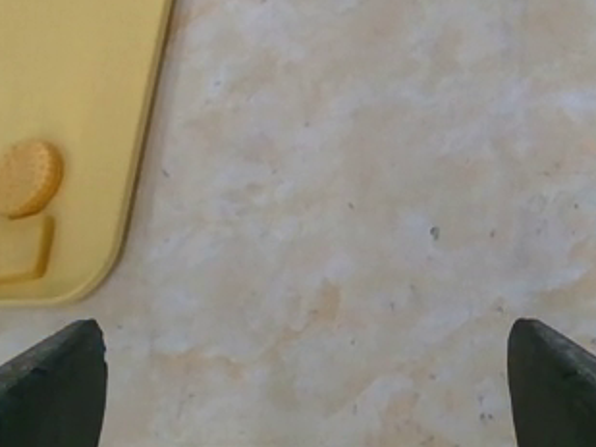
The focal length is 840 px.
[request] Depth reading at the tray seen at <51, 4>? [cm] Number only.
[reply] 54.2
[request] As seen in the photo, which lies farther from the camera: the point at <108, 155> or the point at <317, 209>?
[reply] point at <108, 155>
[request] Which is closest to the camera between the point at <321, 174> and the orange biscuits seen at <24, 174>?
[reply] point at <321, 174>
[request] I need to know which is nearer the camera, the point at <463, 320> or the point at <261, 257>.
[reply] point at <463, 320>
[request] What's the depth to the point at <166, 361>? [cm] Number only.
[reply] 40.0
[request] Guess how far the point at <93, 237> is from the lens. [cm] Number only.
[reply] 44.7
